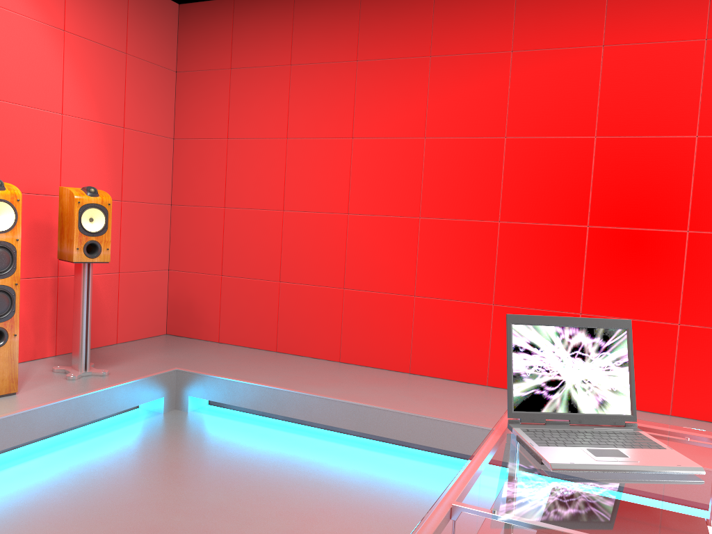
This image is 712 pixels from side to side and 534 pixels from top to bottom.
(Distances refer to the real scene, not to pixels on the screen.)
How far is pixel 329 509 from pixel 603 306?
192cm

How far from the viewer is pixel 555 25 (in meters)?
3.51

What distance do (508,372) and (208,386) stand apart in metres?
2.46

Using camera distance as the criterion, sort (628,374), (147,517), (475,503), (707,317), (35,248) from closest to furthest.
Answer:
(475,503)
(628,374)
(147,517)
(707,317)
(35,248)

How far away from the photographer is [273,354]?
14.0 feet

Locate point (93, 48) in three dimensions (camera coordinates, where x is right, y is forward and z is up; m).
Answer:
(-1.68, 3.94, 1.40)

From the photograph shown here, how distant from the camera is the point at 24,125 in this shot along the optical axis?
11.7 ft

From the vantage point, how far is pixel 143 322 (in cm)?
455

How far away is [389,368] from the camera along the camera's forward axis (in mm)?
4015

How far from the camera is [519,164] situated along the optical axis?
3.62 metres

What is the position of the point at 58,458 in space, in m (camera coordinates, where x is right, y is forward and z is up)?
(-1.41, 2.91, -0.90)

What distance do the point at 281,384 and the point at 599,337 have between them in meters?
2.25

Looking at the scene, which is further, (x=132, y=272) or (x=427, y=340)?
(x=132, y=272)

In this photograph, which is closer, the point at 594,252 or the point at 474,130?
the point at 594,252

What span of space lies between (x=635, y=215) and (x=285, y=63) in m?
2.47

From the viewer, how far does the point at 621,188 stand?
3401 mm

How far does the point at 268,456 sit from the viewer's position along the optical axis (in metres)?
3.09

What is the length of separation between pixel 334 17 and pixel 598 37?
1.68 metres

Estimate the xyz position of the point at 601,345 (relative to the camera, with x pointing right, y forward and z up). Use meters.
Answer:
(0.63, 1.60, -0.20)

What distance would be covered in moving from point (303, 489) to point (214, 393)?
1094 mm

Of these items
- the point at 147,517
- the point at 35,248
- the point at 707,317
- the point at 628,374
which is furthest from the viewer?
the point at 35,248

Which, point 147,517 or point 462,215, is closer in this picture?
point 147,517

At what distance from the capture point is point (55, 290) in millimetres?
3834
